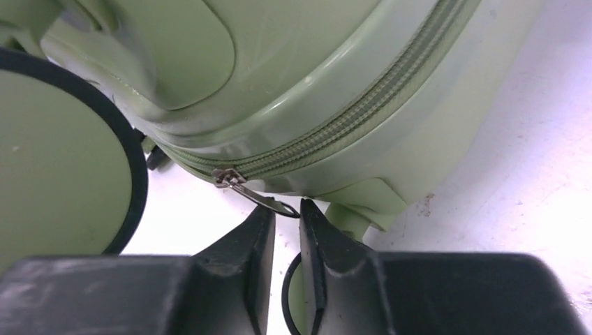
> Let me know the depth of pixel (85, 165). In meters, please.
0.066m
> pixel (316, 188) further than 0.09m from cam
Yes
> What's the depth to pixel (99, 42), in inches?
3.1in
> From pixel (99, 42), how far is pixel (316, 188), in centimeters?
9.3cm
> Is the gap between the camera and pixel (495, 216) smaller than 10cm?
No
